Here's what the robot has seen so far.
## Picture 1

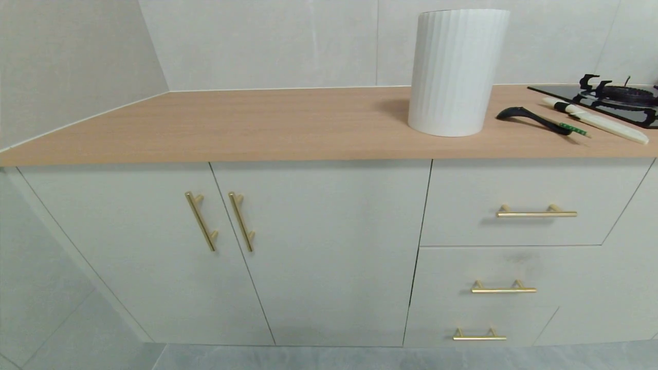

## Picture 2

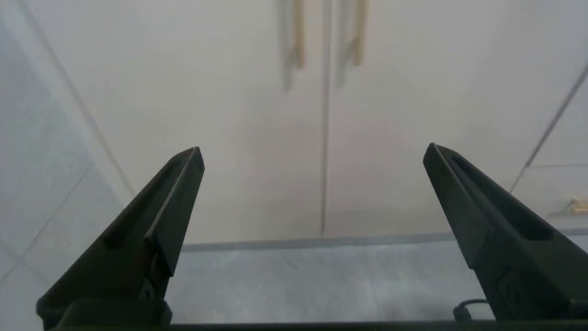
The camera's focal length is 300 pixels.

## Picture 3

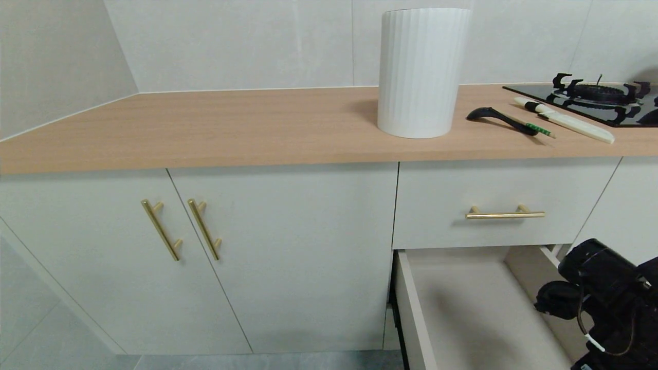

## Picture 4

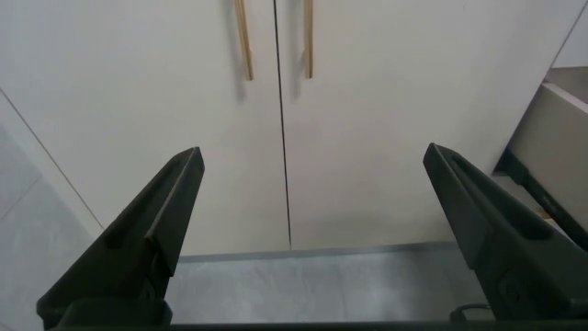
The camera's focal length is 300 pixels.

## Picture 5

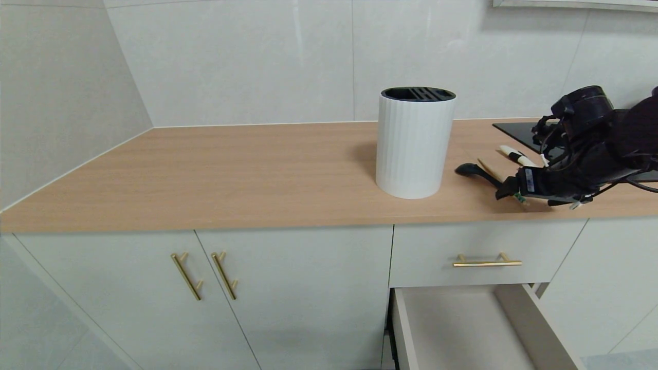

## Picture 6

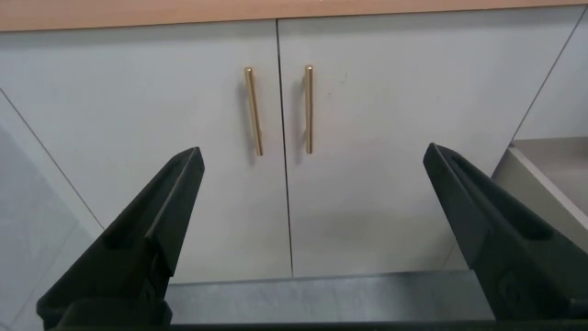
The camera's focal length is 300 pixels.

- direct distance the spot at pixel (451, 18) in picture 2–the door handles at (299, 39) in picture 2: 20.2 cm
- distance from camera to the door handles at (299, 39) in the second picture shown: 40.3 cm
